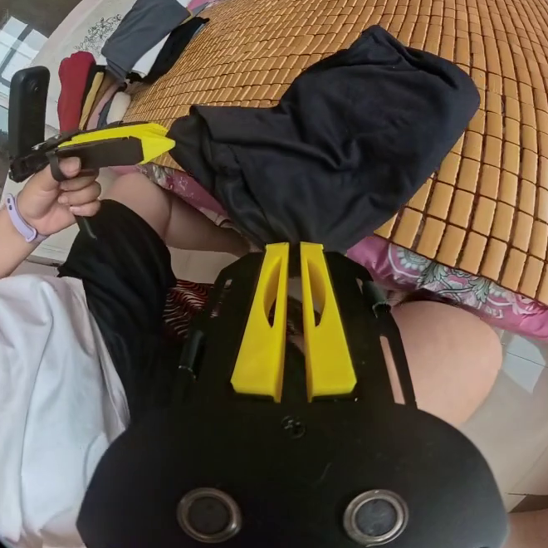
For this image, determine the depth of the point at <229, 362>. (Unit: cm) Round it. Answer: 7
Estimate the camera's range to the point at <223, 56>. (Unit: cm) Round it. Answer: 39
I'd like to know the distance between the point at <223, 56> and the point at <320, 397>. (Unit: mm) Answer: 647
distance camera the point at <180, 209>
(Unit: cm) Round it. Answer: 50
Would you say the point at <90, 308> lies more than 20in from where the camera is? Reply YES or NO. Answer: NO
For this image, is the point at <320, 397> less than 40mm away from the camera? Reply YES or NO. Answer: NO
